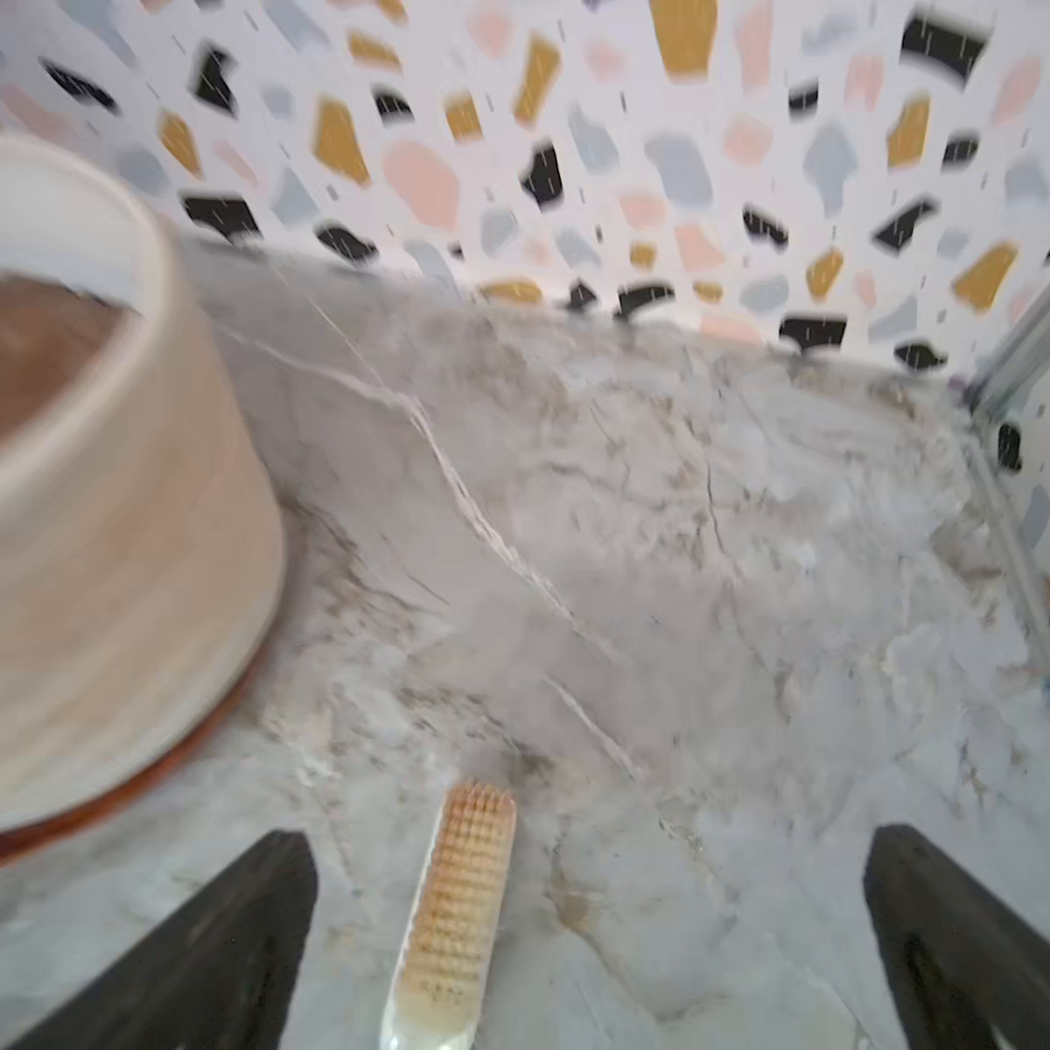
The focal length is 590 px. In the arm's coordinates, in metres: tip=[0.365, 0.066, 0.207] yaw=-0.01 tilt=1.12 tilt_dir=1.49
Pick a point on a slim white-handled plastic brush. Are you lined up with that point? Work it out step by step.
Slim white-handled plastic brush: at (433, 1008)
Spot straight below the gripper: (534, 948)
Error right in the picture ~ -0.037 m
Error up in the picture ~ -0.019 m
Picture right, in the arm's axes = (cos(yaw), sin(yaw)) = (cos(-0.01), sin(-0.01)) = (1.000, -0.010)
Picture up, in the arm's axes = (-sin(yaw), cos(yaw)) = (0.010, 1.000)
Move = error right * picture right + error up * picture up = -0.037 * (1.000, -0.010) + (-0.019) * (0.010, 1.000) = (-0.037, -0.019) m
Target = tip + move = (0.365, 0.066) + (-0.037, -0.019) = (0.328, 0.047) m
Distance to move = sqrt((-0.037)**2 + (-0.019)**2) = 0.042 m
Lined up (within 0.02 m)? 0.042 >= 0.02, so no
